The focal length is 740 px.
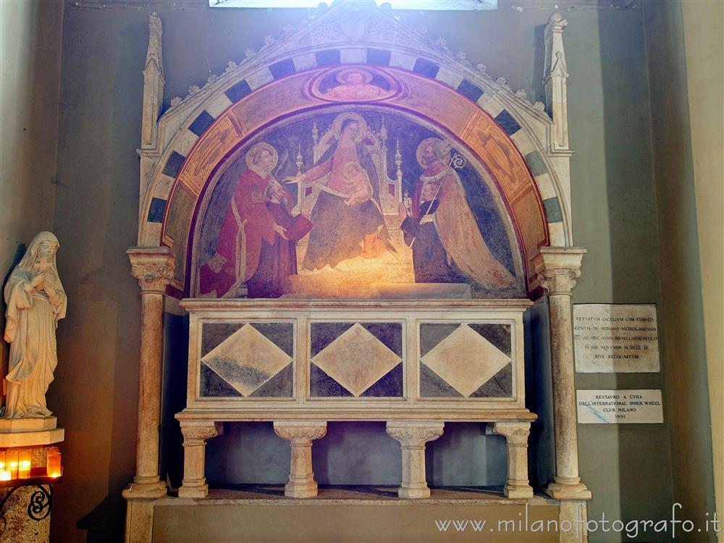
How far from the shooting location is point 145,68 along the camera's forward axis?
6133 mm

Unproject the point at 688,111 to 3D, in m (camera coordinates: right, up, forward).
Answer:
(2.48, 1.22, 5.61)

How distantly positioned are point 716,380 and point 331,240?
327 centimetres

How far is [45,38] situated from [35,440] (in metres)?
3.22

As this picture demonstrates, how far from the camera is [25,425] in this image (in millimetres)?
5203

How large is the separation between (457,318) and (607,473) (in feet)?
5.57

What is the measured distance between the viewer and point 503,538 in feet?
18.1

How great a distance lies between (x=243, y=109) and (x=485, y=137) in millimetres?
2106

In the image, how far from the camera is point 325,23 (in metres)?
6.16

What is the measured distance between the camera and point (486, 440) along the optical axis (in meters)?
6.28

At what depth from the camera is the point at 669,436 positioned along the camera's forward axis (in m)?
5.80

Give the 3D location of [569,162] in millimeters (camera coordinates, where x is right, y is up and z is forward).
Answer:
(1714, 900, 6098)

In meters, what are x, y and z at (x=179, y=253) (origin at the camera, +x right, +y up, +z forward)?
(-1.55, 0.15, 6.28)

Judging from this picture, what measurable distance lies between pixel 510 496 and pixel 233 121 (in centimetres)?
381

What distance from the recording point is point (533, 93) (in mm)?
6254

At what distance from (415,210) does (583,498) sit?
9.17 feet

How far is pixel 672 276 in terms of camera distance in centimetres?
582

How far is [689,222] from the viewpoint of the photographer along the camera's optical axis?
5570 millimetres
